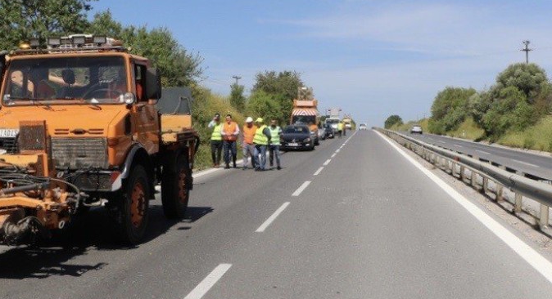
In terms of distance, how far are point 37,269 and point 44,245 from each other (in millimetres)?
1408

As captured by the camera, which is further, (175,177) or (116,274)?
(175,177)

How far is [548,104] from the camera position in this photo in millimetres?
58342

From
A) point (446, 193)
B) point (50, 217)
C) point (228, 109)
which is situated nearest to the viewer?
point (50, 217)

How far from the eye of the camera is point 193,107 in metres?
39.0

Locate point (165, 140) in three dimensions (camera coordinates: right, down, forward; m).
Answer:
(-1.71, -0.13, 10.12)

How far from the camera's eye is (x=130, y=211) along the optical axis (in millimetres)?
8218

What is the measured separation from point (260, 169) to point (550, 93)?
45968mm

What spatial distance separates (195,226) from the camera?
33.0ft

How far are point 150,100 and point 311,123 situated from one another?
36.9 metres

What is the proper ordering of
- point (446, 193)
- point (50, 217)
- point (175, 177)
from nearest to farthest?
point (50, 217), point (175, 177), point (446, 193)

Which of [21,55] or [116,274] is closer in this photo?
[116,274]

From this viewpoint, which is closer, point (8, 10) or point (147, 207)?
point (147, 207)

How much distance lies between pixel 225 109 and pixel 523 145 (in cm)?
2253

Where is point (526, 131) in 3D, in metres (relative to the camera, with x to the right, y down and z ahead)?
(19.90, -1.44, 54.56)

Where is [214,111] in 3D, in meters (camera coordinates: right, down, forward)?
(-4.62, -2.84, 49.20)

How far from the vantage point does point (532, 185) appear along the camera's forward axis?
9.68 m

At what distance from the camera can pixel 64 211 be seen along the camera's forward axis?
23.1ft

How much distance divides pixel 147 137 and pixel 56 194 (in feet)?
7.76

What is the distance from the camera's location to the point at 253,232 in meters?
9.48

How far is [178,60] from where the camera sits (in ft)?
140

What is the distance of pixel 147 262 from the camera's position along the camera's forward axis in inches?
290

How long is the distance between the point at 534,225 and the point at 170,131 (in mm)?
5831
